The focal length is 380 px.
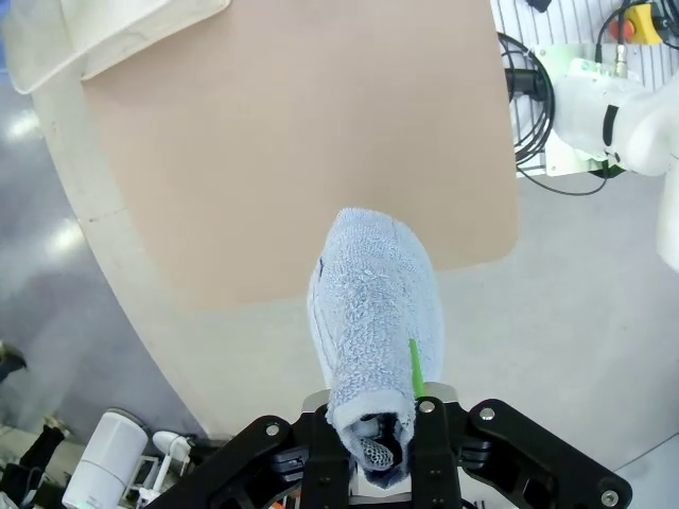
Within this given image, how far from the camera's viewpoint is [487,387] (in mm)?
1953

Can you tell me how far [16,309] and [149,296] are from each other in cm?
137.4

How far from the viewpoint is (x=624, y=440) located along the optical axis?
2.305 meters

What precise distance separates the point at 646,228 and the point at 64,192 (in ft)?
9.336

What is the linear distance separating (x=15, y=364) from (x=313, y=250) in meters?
3.247

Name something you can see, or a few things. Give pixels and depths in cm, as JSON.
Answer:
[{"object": "light blue towel", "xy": [371, 319], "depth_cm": 13.4}]

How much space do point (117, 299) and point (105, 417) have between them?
1244 millimetres

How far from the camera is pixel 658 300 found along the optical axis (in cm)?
160.9

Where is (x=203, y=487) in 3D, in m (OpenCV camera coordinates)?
(-0.034, 0.057, 0.080)

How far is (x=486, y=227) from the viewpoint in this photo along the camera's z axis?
544 mm

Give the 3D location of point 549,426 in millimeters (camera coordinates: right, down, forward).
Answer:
(1409, 1121, 2132)

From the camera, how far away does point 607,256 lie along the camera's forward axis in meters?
1.499

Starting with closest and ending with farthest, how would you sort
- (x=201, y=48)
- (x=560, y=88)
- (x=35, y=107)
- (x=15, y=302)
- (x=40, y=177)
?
1. (x=201, y=48)
2. (x=560, y=88)
3. (x=35, y=107)
4. (x=40, y=177)
5. (x=15, y=302)

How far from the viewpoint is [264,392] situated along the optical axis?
2.059 metres

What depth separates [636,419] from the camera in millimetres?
2166

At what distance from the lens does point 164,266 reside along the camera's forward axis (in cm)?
61.5

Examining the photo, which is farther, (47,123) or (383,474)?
(47,123)

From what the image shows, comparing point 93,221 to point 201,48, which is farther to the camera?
point 93,221
